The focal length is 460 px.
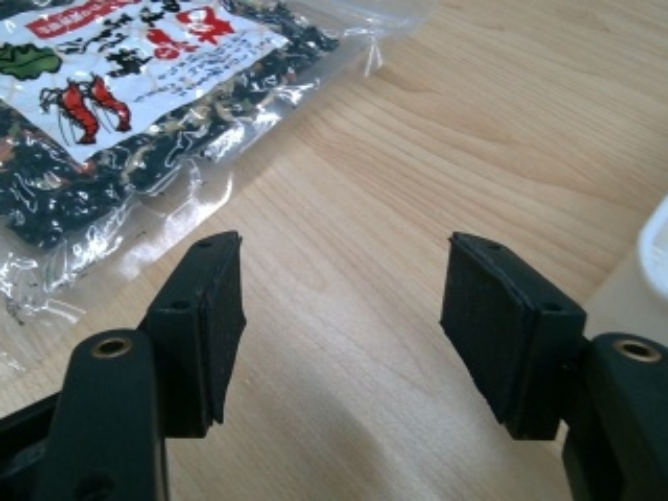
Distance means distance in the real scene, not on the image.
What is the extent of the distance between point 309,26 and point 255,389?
18.8 cm

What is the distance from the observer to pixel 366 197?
18.6 cm

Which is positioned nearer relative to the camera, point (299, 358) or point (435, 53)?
point (299, 358)

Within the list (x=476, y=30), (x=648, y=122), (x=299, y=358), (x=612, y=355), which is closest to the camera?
(x=612, y=355)

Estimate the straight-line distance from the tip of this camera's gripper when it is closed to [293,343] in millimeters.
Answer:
40

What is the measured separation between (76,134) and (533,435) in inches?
6.84

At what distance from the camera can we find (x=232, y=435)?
0.124 meters

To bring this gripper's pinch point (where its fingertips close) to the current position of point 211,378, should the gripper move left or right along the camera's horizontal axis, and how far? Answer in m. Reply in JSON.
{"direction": "left", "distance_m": 0.022}

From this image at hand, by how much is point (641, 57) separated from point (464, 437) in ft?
0.921

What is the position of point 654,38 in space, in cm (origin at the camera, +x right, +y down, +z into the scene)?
(21.0, -14.0, 31.1)

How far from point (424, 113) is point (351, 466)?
0.168 m

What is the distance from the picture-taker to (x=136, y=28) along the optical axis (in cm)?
20.8

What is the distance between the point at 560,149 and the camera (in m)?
0.223

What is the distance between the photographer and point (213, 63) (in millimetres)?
202

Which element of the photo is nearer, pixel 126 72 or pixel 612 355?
pixel 612 355

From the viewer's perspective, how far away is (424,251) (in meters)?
0.173

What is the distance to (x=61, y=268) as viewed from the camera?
0.457 ft

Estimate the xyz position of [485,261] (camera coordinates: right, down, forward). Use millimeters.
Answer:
(29, 2, 89)

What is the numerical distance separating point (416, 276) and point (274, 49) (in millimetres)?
128

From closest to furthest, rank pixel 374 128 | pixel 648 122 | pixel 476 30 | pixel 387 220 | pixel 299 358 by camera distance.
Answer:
1. pixel 299 358
2. pixel 387 220
3. pixel 374 128
4. pixel 648 122
5. pixel 476 30

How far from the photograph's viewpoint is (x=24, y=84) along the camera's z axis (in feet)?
0.580

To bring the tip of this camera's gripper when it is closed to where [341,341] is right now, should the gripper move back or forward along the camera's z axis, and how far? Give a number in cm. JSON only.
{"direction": "forward", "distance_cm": 3.3}

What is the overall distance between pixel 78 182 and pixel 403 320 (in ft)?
0.400

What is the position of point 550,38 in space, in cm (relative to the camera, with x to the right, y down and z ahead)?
(13.5, -13.3, 29.3)

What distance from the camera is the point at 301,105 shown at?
0.647 ft

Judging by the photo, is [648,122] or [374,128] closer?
[374,128]

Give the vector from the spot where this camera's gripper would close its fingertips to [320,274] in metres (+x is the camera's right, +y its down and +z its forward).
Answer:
(-0.006, 0.002, 0.047)
